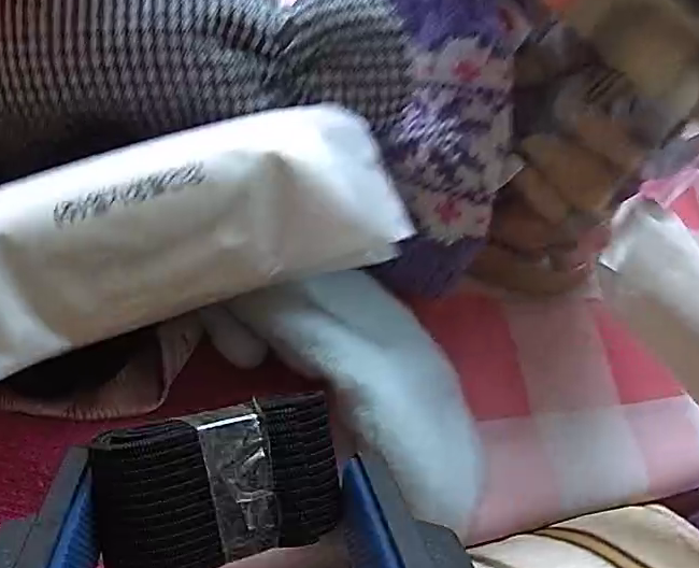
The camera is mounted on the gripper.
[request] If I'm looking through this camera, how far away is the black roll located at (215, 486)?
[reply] Around 102 mm.
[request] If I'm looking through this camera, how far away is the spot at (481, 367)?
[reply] Around 243 mm.
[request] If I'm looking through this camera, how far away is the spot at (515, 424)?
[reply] Around 236 mm.
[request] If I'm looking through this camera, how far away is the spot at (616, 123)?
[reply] Around 234 mm.
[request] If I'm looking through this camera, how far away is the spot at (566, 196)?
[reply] Around 248 mm.
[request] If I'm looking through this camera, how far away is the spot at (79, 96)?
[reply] Around 169 mm.
